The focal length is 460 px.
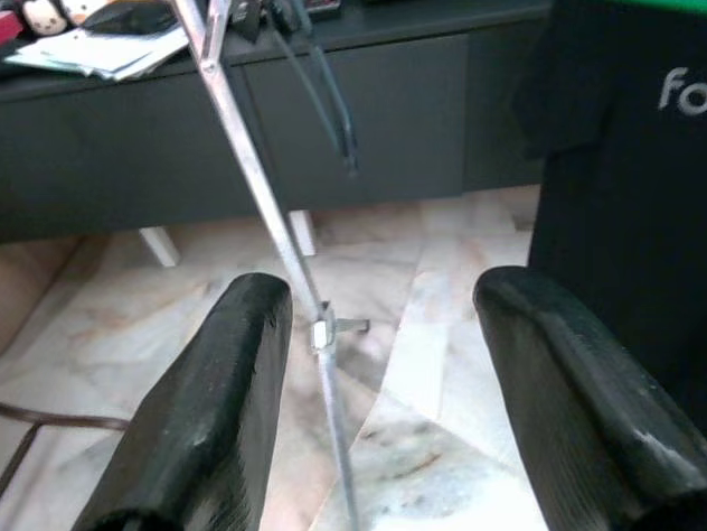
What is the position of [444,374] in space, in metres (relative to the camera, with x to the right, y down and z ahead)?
(0.180, 0.215, 0.906)

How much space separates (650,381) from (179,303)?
1183mm

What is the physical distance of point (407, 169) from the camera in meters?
0.898

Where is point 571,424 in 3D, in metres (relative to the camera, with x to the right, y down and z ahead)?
(0.030, 0.022, 0.063)

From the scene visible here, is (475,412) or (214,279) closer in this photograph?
(475,412)

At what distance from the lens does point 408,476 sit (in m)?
0.785

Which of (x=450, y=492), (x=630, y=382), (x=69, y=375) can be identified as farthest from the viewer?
(x=69, y=375)

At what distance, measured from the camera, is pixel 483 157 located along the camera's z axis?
87.7cm

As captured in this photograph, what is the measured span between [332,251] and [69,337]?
0.677 m

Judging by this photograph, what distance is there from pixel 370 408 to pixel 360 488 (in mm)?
148

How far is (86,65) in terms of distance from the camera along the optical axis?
0.755 metres

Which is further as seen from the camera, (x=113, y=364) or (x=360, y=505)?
(x=113, y=364)

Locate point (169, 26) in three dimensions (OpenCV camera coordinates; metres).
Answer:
(-0.329, -0.426, 0.808)

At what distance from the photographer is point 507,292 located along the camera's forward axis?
3.51 inches

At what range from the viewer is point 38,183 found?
3.075 feet

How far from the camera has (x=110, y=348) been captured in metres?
1.072

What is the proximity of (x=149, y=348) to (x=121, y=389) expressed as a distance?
0.106 metres

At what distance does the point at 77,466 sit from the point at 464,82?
3.318 ft

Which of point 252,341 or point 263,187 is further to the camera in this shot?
point 263,187

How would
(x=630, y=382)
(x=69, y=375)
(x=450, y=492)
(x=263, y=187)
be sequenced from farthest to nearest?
(x=69, y=375)
(x=450, y=492)
(x=263, y=187)
(x=630, y=382)

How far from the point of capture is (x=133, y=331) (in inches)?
43.23

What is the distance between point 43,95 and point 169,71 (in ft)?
0.805

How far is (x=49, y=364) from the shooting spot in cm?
106.3
